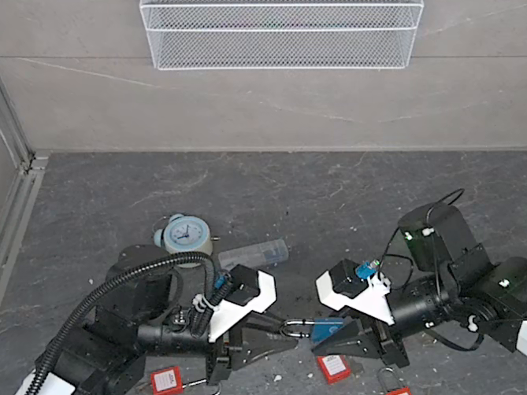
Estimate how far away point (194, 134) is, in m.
1.243
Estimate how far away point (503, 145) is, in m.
1.271
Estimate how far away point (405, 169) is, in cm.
120.8
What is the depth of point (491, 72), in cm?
111.3
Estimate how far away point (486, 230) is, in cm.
110.8
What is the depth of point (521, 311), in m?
0.533
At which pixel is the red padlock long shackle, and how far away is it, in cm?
(165, 383), 89.2 cm
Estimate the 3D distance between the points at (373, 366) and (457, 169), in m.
0.486
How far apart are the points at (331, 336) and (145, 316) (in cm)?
21.7
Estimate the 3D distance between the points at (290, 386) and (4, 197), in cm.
74.7
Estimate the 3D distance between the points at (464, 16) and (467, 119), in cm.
24.1
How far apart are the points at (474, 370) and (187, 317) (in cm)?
54.2
